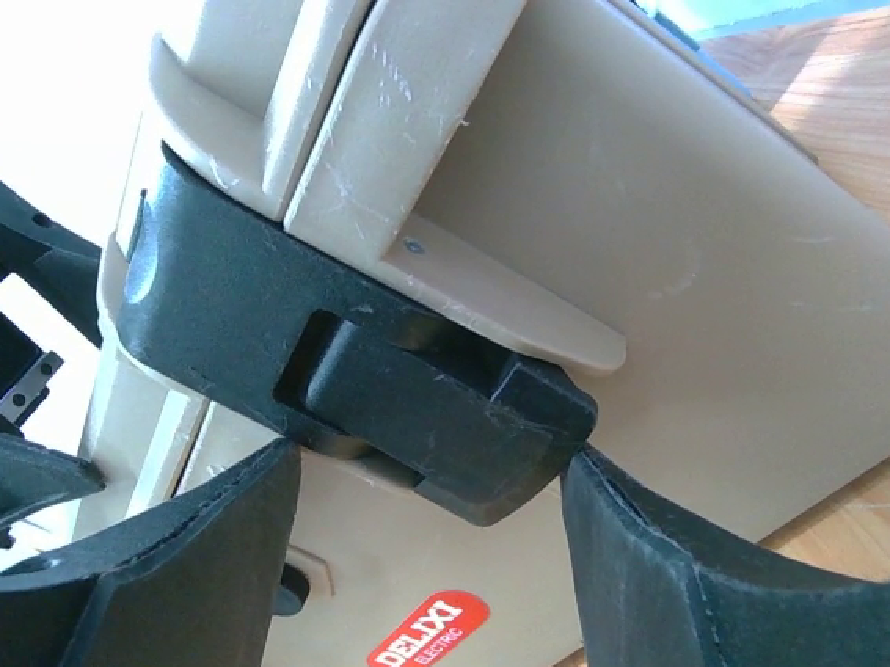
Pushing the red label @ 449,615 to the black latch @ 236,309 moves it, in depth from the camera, closer
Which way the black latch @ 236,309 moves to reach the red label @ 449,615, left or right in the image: right.
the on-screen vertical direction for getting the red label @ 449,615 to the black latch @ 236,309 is up
